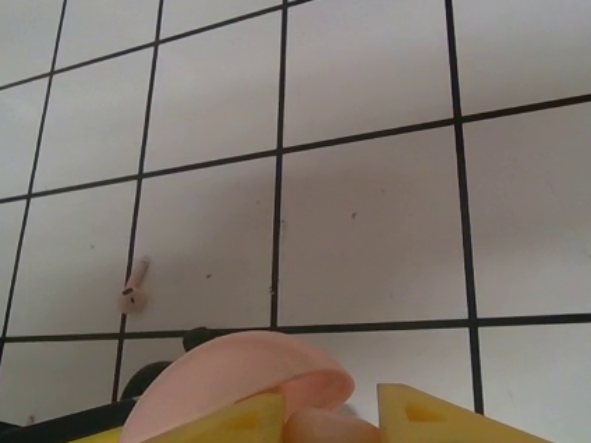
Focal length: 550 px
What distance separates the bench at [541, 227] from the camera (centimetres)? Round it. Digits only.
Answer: 24
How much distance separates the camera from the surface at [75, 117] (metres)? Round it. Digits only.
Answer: 0.40
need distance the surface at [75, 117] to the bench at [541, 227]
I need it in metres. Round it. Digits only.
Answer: 0.32
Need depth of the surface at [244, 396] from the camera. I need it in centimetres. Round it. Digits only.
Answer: 10
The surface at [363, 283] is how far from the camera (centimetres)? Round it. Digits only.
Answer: 27
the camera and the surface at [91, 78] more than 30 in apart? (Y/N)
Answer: N.
